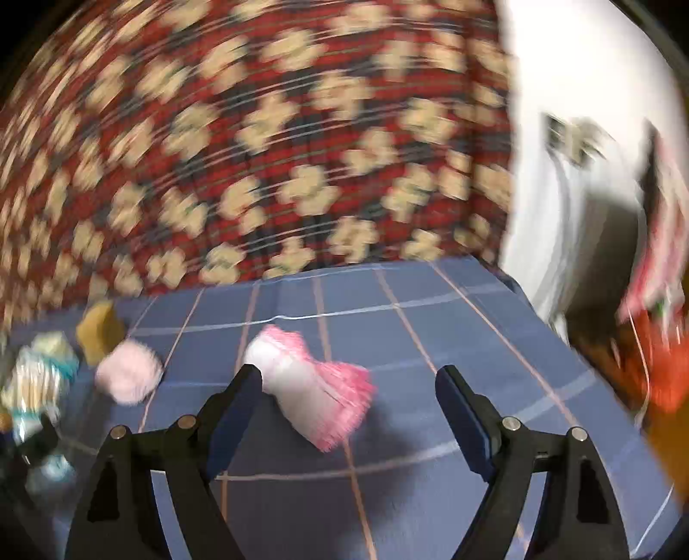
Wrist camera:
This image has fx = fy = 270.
what depth is point (284, 260) at
Tell me briefly.
Answer: Approximately 39.2cm.
what depth is the pink-trimmed sock roll @ (311, 385) at
Tell me briefly.
Answer: Approximately 17.5cm.
what depth is point (244, 398) at
Tell me briefly.
Answer: Approximately 9.4cm.
what depth is point (236, 234) at
Tell me briefly.
Answer: Approximately 35.6cm.
what depth is point (323, 169) at
Tell me briefly.
Answer: Approximately 32.7cm.
what depth is point (155, 404) at
Tell me briefly.
Answer: Approximately 19.2cm.
Does point (206, 351) appear closer to the camera than point (360, 519) in this picture?
Answer: no
How far would I have to move to get from point (284, 260) to the pink-trimmed sock roll @ (311, 385) in a straight line? Tell me briefly.
Answer: Approximately 25.7cm.
